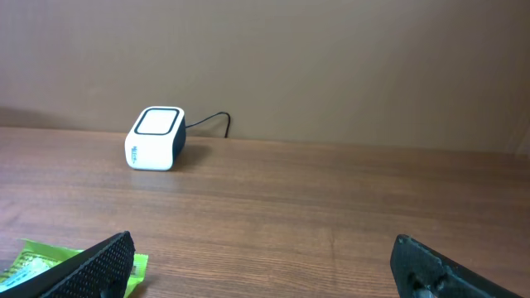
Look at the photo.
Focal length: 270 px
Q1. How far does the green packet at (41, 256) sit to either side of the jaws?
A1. 23.4 centimetres left

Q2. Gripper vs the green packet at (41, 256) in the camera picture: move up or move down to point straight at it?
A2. down

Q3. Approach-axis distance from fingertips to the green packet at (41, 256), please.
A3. 13.5 centimetres

